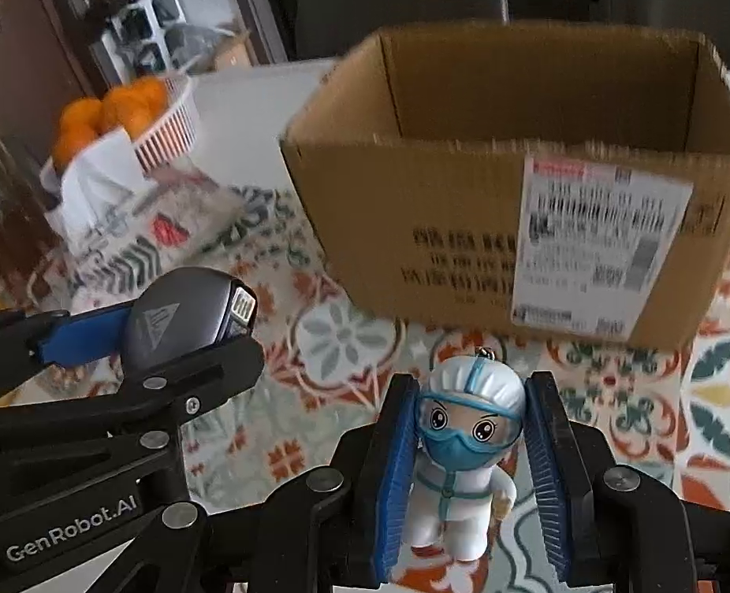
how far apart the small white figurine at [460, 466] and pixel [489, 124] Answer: 30.8cm.
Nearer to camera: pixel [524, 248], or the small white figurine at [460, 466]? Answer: The small white figurine at [460, 466].
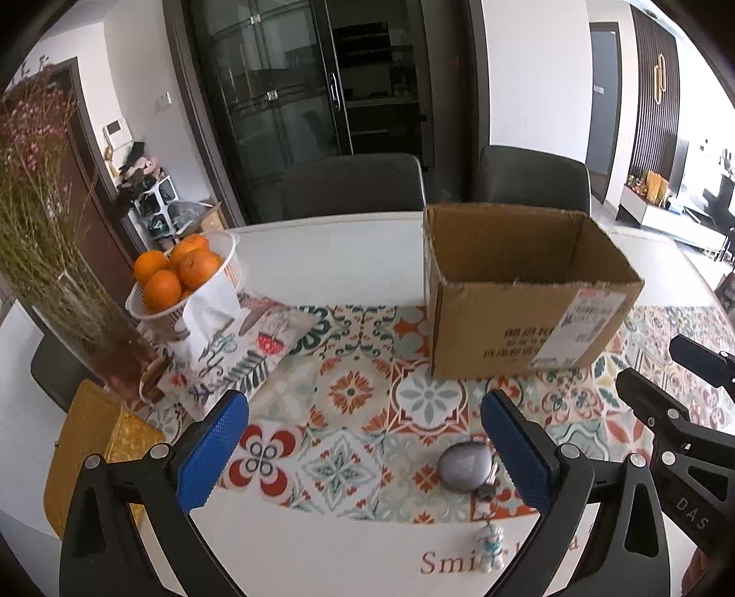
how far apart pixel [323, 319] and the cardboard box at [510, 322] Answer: 27.2cm.
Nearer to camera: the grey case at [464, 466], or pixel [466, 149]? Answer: The grey case at [464, 466].
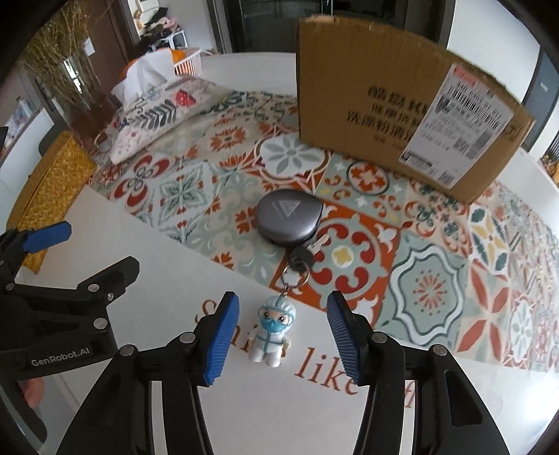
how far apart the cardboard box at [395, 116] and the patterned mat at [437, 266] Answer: 15.0cm.
